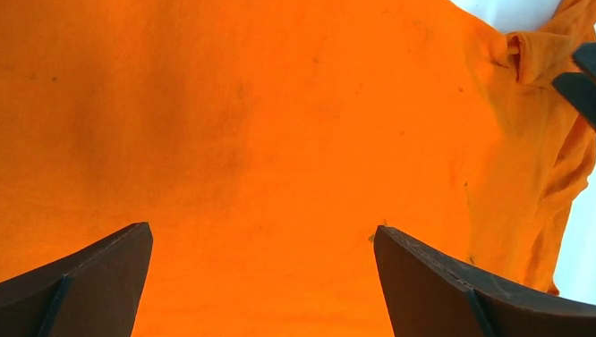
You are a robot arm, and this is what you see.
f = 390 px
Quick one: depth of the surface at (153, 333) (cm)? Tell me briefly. 21.8cm, roughly.
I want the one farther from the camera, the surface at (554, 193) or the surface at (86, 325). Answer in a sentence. The surface at (554, 193) is more distant.
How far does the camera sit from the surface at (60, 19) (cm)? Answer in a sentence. The surface at (60, 19) sits about 16.7cm away.
